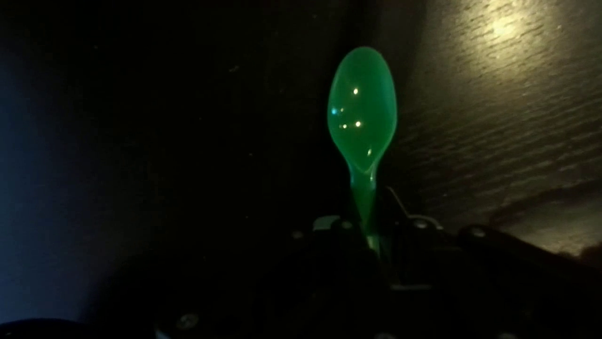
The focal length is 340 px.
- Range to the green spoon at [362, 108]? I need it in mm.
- 154 mm
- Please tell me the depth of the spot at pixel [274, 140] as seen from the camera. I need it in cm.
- 18.3 cm
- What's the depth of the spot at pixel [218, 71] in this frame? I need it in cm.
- 18.6 cm
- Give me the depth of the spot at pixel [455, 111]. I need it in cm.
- 16.7 cm
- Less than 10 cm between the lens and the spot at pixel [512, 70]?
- no
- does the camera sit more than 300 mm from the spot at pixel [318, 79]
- no
